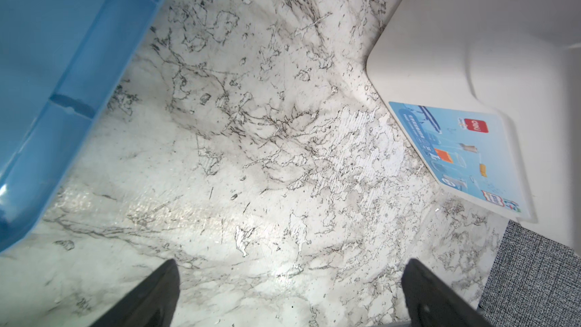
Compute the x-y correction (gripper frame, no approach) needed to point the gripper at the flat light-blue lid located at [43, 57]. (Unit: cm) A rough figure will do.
left 13; up 7
